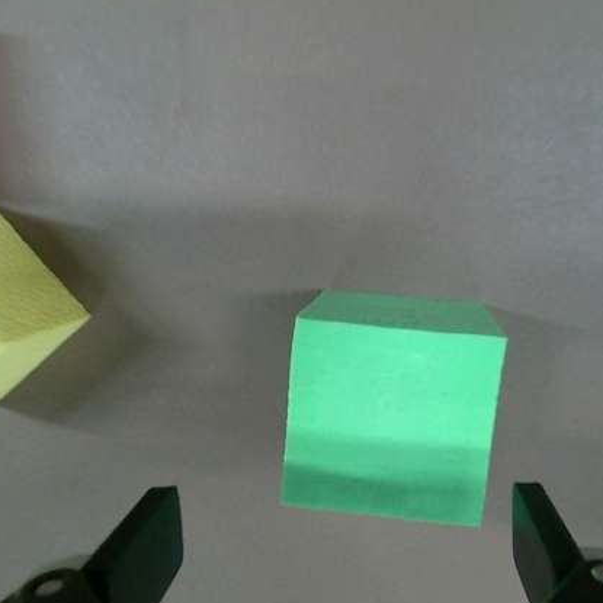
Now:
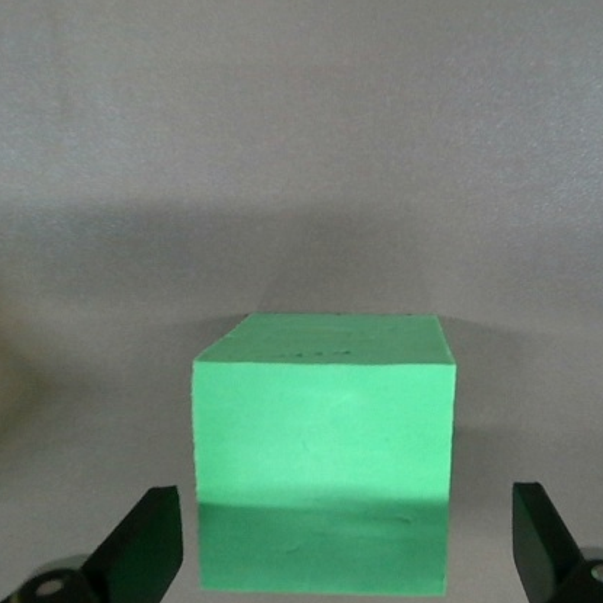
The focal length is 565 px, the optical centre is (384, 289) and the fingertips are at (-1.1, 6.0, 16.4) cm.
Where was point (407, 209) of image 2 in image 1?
[464, 212]
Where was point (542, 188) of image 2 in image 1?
[581, 202]
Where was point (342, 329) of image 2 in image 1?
[406, 306]
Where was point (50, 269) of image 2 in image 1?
[157, 240]
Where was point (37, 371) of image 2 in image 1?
[138, 325]
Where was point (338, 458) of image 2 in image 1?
[405, 406]
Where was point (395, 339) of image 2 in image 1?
[453, 317]
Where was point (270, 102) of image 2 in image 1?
[357, 113]
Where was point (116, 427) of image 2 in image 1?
[200, 378]
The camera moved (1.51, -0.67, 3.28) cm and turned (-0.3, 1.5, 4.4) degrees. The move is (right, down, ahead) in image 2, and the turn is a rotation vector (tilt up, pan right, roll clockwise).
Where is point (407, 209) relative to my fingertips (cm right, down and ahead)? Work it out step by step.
In image 1: (464, 212)
Lens distortion: small
Without the rotation = (464, 212) rotated by (0.3, -1.5, -4.4) degrees = (443, 204)
Parallax in x = 443 − 407 = 36 px
Pixels from centre = 443 − 384 = 59 px
Depth = (focal length × move right − pixels from centre × move ahead) ÷ parallax = (565 × 1.51 − 59 × 3.28) ÷ 36 = (853.15 − 193.52) ÷ 36 = 659.63 ÷ 36 = 18.3 cm
Right of the camera = (x − centre x) × depth ÷ focal length = (407 − 384) × 18.3 ÷ 565 = 0.7 cm
Down from the camera = (y − centre y) × depth ÷ focal length = (209 − 289) × 18.3 ÷ 565 = -2.6 cm
From the fingertips = (right, down, depth) − fingertips = (0.7, -2.6, 18.3) − (-1.1, 6.0, 16.4) = (1.8, -8.6, 1.9) cm
Between the fingers? no
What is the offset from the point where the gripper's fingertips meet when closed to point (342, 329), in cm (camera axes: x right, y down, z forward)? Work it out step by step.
In image 1: (406, 306)
Lens distortion: small
Without the rotation = (406, 306) rotated by (0.3, -1.5, -4.4) degrees = (392, 302)
Parallax in x = 392 − 342 = 50 px
Pixels from centre = 392 − 384 = 8 px
Depth = (focal length × move right − pixels from centre × move ahead) ÷ parallax = (565 × 1.51 − 8 × 3.28) ÷ 50 = (853.15 − 26.24) ÷ 50 = 826.91 ÷ 50 = 16.5 cm
Right of the camera = (x − centre x) × depth ÷ focal length = (342 − 384) × 16.5 ÷ 565 = -1.2 cm
Down from the camera = (y − centre y) × depth ÷ focal length = (329 − 289) × 16.5 ÷ 565 = 1.2 cm
From the fingertips = (right, down, depth) − fingertips = (-1.2, 1.2, 16.5) − (-1.1, 6.0, 16.4) = (-0.1, -4.8, 0.1) cm
Between the fingers? no
